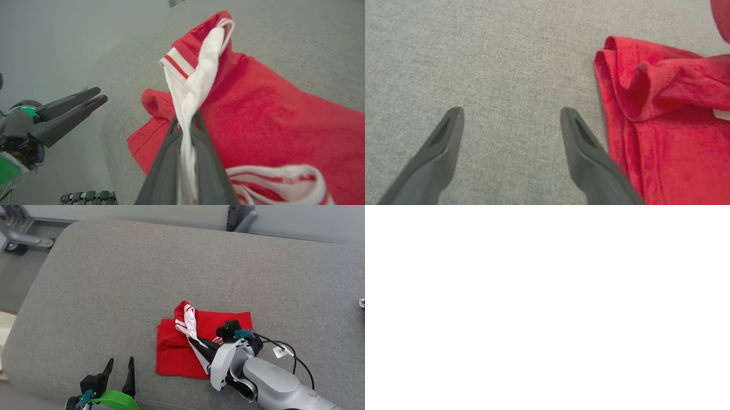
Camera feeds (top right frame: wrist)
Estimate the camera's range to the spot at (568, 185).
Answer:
14.1cm or so.
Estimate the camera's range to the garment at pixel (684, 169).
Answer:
15.7cm or so.
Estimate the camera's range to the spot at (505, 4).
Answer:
22.0cm or so.
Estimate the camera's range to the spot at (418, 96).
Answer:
14.3cm or so.
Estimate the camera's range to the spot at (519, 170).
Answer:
13.7cm or so.
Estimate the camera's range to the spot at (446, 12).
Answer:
19.3cm or so.
